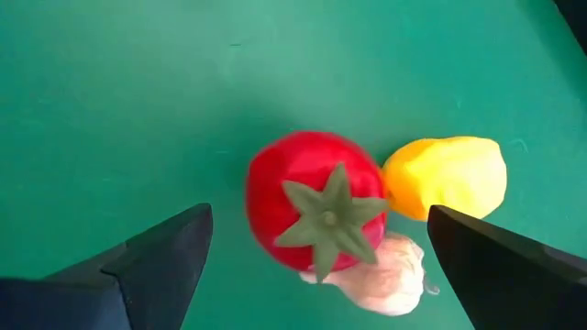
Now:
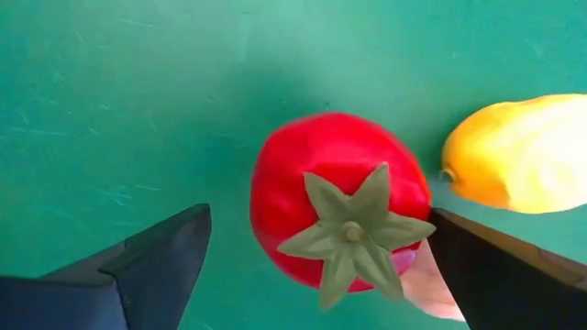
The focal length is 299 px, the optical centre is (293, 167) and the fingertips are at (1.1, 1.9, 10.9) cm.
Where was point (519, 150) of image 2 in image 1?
[433, 173]
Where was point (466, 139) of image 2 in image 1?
[398, 163]
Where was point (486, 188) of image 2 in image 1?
[408, 200]
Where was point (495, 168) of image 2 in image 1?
[415, 184]
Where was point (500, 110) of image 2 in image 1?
[423, 144]
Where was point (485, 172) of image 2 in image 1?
[409, 187]
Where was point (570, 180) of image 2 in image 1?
[467, 195]
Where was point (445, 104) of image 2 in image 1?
[387, 135]
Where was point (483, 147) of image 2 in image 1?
[408, 169]
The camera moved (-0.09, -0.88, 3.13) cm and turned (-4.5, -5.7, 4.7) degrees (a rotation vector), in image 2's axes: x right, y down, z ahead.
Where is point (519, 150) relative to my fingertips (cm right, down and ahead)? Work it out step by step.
Match in image 1: (433, 173)
Lens distortion: small
With the camera's turn undone = (433, 173) rotated by (4.5, 5.7, -4.7) degrees = (471, 136)
Parallax in x = 471 - 519 = -48 px
Pixels from centre = 471 - 293 = 178 px
Depth = (focal length * move right - pixels from centre * move ahead) / parallax = (299 * (-0.09) - 178 * 3.13) / (-48) = (-26.91 - 557.14) / (-48) = -584.05 / (-48) = 12.2 cm
Right of the camera: about 9.4 cm
Down from the camera: about -0.7 cm
Offset = (right, down, depth) - fingertips = (9.4, -0.7, 12.2) - (1.1, 1.9, 10.9) = (8.3, -2.6, 1.3) cm
Would the fingertips close on that exact spot? no
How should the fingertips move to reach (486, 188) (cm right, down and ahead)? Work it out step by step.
Match in image 1: (408, 200)
Lens distortion: small
With the camera's turn undone = (408, 200) rotated by (4.5, 5.7, -4.7) degrees = (444, 166)
Parallax in x = 444 - 486 = -42 px
Pixels from centre = 444 - 293 = 151 px
Depth = (focal length * move right - pixels from centre * move ahead) / parallax = (299 * (-0.09) - 151 * 3.13) / (-42) = (-26.91 - 472.63) / (-42) = -499.54 / (-42) = 11.9 cm
Right of the camera = (x - centre x) * depth / focal length = (486 - 293) * 11.9 / 299 = 7.7 cm
Down from the camera = (y - centre y) * depth / focal length = (188 - 167) * 11.9 / 299 = 0.8 cm
Offset = (right, down, depth) - fingertips = (7.7, 0.8, 11.9) - (1.1, 1.9, 10.9) = (6.6, -1.1, 1.0) cm
Would the fingertips close on that exact spot? no
